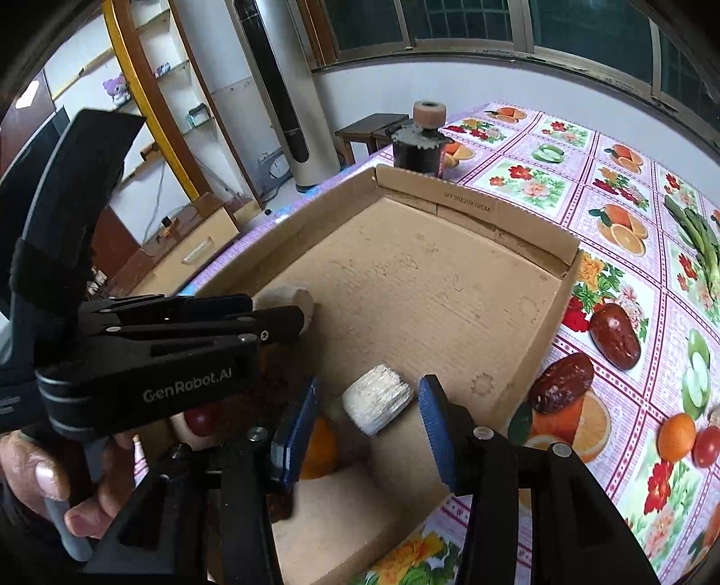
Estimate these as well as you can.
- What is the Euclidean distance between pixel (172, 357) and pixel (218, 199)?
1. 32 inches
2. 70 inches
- 2. 70 inches
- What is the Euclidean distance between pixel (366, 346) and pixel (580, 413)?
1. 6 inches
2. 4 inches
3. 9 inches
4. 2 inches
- 1. 6 inches
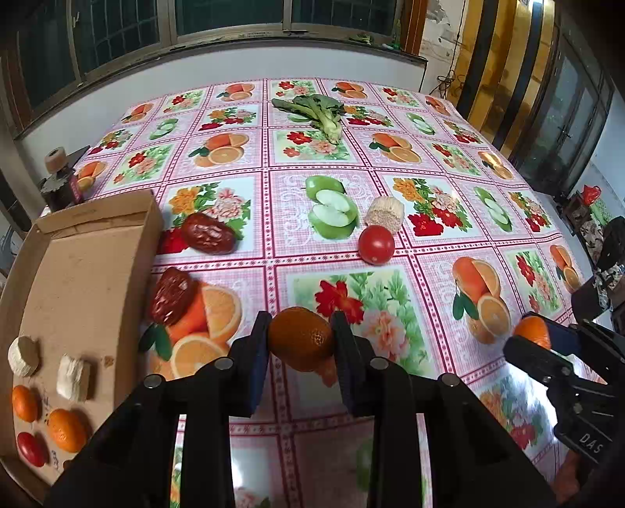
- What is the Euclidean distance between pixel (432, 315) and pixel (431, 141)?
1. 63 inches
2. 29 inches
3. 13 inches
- 3. 13 inches
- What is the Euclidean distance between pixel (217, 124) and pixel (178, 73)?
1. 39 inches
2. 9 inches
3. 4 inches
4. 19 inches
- 1. 39 inches
